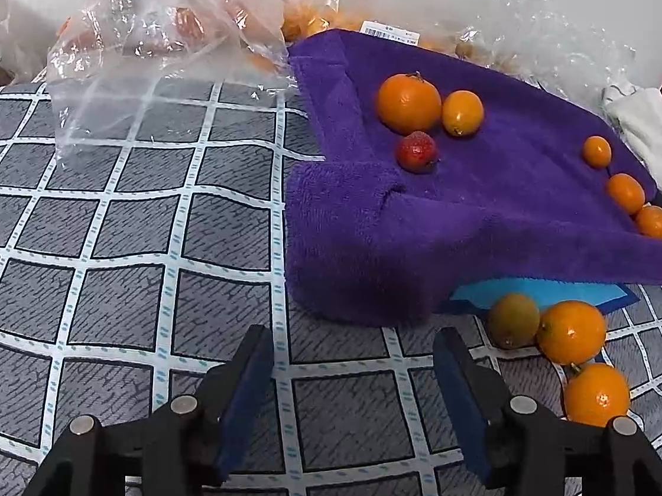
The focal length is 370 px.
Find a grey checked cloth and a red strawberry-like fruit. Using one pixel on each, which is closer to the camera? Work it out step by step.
Grey checked cloth: at (49, 291), depth ≈ 10.3 cm
Red strawberry-like fruit: at (417, 153), depth ≈ 19.3 cm
Compare the depths: 10.3 < 19.3
Answer: grey checked cloth
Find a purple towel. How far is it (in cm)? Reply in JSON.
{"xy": [383, 241], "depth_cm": 12.4}
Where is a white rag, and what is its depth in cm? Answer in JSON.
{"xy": [656, 131], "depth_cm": 33.3}
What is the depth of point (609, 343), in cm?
16.6
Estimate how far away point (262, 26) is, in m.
0.233
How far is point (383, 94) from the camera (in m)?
0.216
